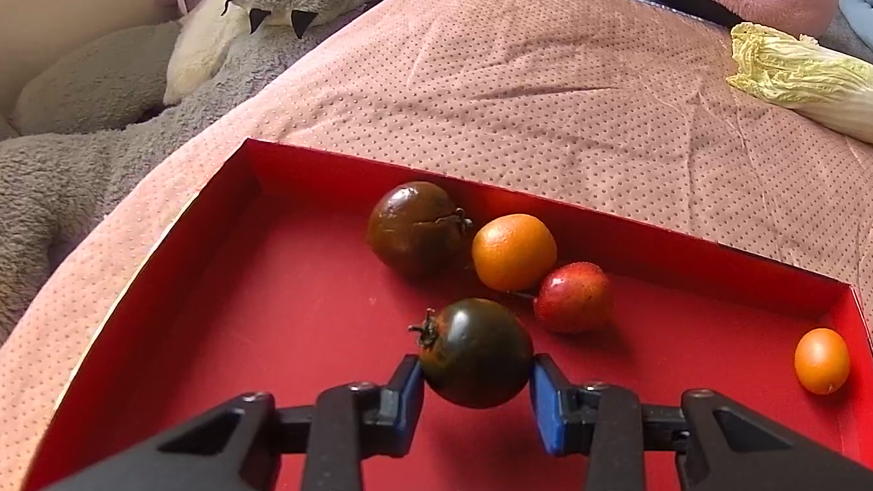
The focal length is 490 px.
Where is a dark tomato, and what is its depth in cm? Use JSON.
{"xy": [476, 353], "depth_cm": 13.9}
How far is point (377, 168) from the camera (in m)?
0.214
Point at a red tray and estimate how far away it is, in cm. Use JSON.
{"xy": [310, 303], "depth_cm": 19.7}
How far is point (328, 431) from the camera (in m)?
0.083
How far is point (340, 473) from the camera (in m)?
0.068
